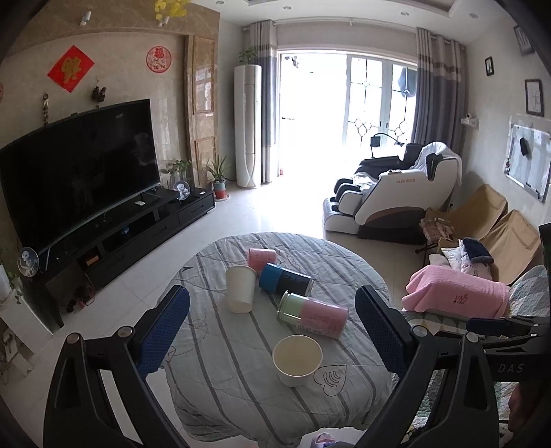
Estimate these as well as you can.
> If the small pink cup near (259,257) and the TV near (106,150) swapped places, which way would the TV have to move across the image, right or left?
Right
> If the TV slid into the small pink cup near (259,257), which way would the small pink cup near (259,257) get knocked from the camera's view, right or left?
Right
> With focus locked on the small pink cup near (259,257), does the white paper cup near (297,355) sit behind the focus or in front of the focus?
In front of the focus
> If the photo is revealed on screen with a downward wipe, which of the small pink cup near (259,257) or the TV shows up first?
The TV
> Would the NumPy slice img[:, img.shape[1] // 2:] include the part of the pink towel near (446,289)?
Yes
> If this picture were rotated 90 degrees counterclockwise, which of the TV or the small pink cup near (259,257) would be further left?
The TV
